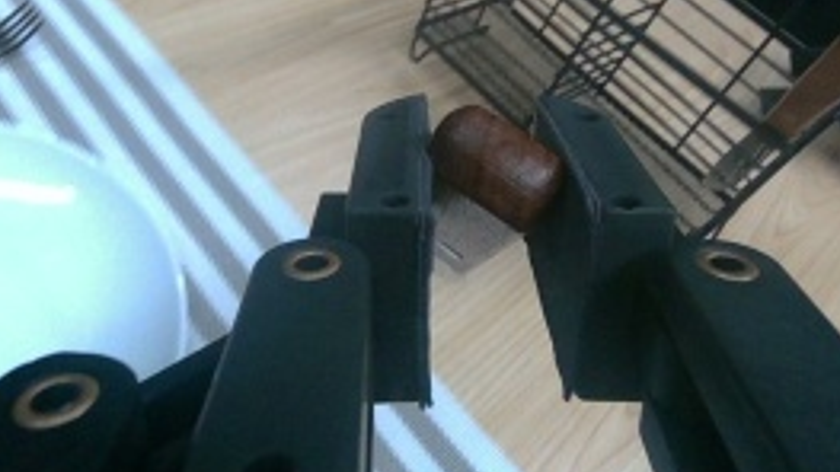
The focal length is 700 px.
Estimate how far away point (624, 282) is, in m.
0.08
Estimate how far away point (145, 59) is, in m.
0.39
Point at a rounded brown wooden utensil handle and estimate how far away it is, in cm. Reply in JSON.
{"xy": [493, 161], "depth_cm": 9.3}
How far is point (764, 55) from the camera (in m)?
0.58
